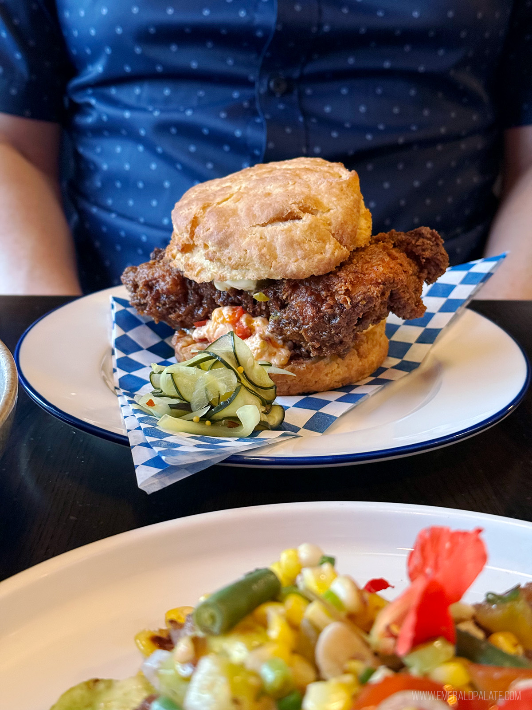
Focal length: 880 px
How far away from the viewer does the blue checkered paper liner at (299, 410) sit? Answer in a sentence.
I'd say 42.2 cm.
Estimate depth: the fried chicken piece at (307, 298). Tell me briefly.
43.4 cm.
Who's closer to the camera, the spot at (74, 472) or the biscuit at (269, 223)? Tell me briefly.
Closer: the spot at (74, 472)
